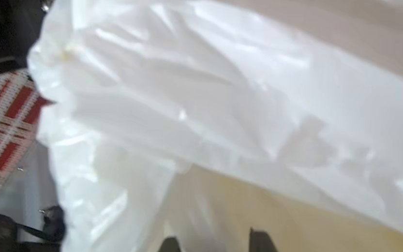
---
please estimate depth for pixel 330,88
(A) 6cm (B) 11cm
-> A
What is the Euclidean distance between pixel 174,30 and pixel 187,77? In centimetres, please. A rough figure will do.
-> 1cm
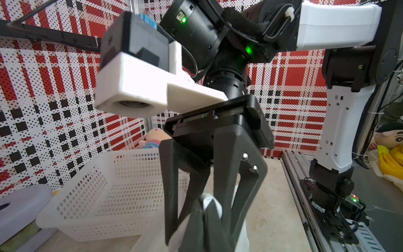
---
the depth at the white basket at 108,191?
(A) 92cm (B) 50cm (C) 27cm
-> B
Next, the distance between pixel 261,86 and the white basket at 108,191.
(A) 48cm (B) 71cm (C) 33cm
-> B
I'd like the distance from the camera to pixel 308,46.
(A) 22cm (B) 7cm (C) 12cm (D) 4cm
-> A
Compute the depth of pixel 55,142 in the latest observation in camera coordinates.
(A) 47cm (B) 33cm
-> A
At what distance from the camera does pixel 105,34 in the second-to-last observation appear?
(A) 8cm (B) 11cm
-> A
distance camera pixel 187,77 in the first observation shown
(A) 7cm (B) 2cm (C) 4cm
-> A
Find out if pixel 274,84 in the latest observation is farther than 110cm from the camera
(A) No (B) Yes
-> A
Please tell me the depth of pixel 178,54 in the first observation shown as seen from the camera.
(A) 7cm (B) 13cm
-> A
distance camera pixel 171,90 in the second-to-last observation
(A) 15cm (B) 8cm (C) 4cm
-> B
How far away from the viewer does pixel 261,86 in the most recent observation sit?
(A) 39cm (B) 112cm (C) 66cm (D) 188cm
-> C
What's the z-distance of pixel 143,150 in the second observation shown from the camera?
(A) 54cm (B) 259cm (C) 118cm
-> A
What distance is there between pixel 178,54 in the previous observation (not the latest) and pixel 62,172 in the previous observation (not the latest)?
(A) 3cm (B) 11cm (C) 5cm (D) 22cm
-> C
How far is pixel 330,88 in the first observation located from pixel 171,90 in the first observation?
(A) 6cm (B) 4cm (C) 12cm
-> B
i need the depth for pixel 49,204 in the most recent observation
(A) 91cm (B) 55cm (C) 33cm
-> C
